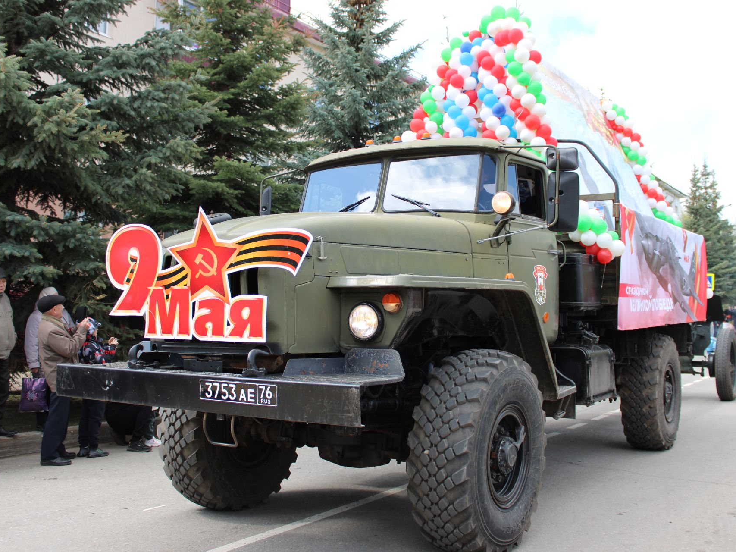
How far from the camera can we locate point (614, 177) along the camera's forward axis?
7.57m

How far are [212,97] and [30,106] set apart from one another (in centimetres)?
475

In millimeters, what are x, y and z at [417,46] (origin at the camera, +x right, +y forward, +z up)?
(1113, 15639, 5153)

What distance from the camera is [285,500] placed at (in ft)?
18.5

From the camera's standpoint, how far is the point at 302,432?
15.0 ft

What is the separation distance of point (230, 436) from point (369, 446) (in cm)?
102

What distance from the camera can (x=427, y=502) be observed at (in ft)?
13.1

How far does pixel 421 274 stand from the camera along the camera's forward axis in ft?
14.9

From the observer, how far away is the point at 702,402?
11918mm

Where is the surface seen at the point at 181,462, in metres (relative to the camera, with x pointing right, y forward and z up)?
(-1.31, 4.87, -1.31)

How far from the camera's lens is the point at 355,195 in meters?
5.54

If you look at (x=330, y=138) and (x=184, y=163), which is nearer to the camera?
(x=184, y=163)

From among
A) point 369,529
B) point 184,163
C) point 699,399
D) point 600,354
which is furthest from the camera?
point 699,399

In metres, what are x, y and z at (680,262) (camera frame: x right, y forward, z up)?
(4.02, 8.98, 0.17)

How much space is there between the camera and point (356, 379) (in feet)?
12.1

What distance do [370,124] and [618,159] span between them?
6747 mm

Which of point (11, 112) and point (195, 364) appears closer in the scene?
point (195, 364)

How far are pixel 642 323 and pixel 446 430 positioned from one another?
4.07 metres

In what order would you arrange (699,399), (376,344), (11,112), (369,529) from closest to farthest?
(376,344)
(369,529)
(11,112)
(699,399)

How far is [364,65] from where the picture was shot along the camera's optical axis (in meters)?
15.1

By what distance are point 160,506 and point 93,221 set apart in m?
5.56

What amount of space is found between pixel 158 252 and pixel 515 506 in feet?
9.04

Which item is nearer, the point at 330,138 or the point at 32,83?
the point at 32,83
